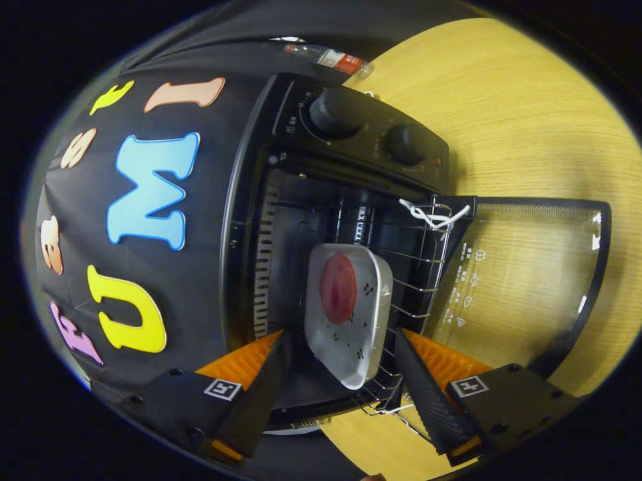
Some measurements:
Input: Is point <174, 309> or is point <237, 284> the farther one from the camera?
[A] point <237, 284>
[B] point <174, 309>
Output: B
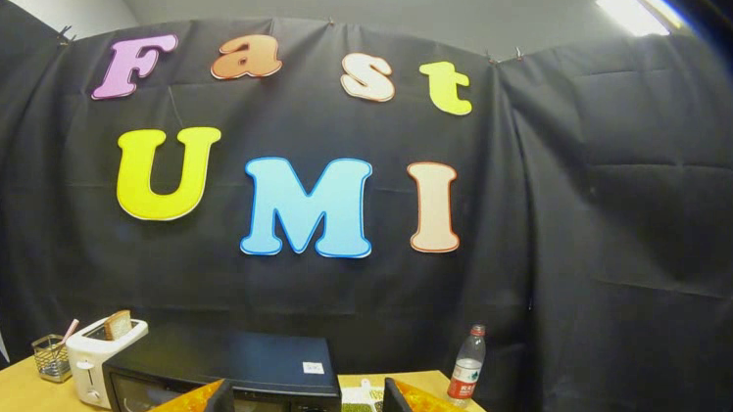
Input: Is point <513, 175> or is the small white dish at <362, 408> the farther one from the camera?
[A] the small white dish at <362, 408>
[B] point <513, 175>
Output: B
